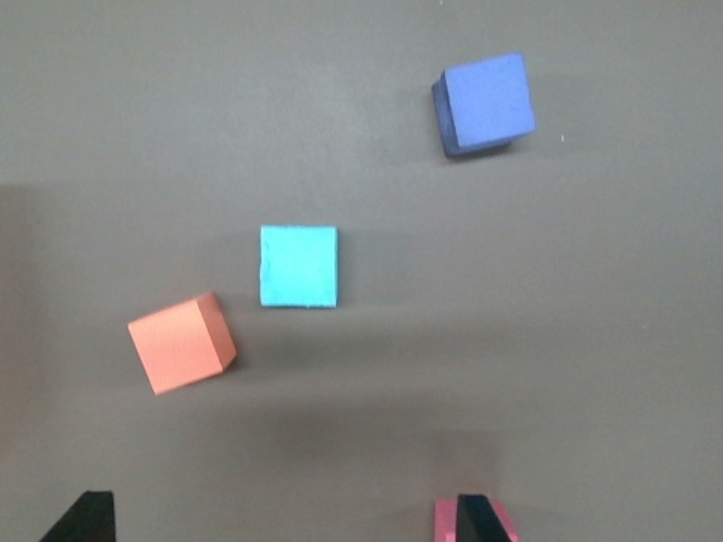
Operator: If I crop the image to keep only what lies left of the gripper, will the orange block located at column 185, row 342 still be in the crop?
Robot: yes
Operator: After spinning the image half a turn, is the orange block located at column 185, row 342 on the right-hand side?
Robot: yes
